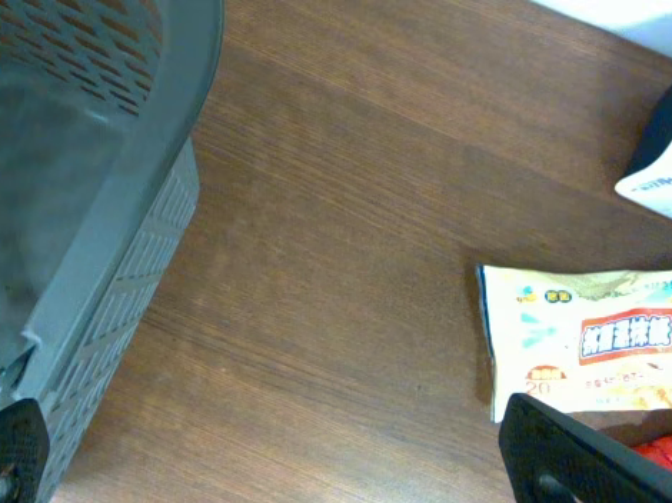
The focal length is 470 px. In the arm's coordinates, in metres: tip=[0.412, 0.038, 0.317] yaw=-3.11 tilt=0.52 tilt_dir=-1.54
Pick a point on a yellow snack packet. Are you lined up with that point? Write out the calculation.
Yellow snack packet: at (611, 342)
Spot straight below the gripper: (275, 318)
Offset right in the image ≈ 0.284 m
Offset up in the image ≈ -0.015 m
Image right, in the arm's axes = (cos(yaw), sin(yaw)) = (cos(-3.11), sin(-3.11)) = (-1.000, -0.032)
Image up, in the arm's axes = (-sin(yaw), cos(yaw)) = (0.032, -1.000)
Move = offset right × image right + offset up × image up = 0.284 × (-1.000, -0.032) + (-0.015) × (0.032, -1.000) = (-0.284, 0.006) m
Target = tip + move = (0.412, 0.038) + (-0.284, 0.006) = (0.128, 0.044) m
Length of the move = √((-0.284)² + 0.006²) = 0.284 m
Lined up (within 0.02 m)? 0.284 ≥ 0.02, so no
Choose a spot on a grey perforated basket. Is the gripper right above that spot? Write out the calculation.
Grey perforated basket: at (10, 106)
Spot straight below the gripper: (275, 318)
Offset right in the image ≈ -0.234 m
Offset up in the image ≈ 0.182 m
Image right, in the arm's axes = (cos(yaw), sin(yaw)) = (cos(-3.11), sin(-3.11)) = (-1.000, -0.032)
Image up, in the arm's axes = (-sin(yaw), cos(yaw)) = (0.032, -1.000)
Move = offset right × image right + offset up × image up = -0.234 × (-1.000, -0.032) + 0.182 × (0.032, -1.000) = (0.240, -0.175) m
Target = tip + move = (0.412, 0.038) + (0.240, -0.175) = (0.652, -0.137) m
Length of the move = √(0.240² + (-0.175)²) = 0.297 m
Lined up (within 0.02 m)? 0.297 ≥ 0.02, so no
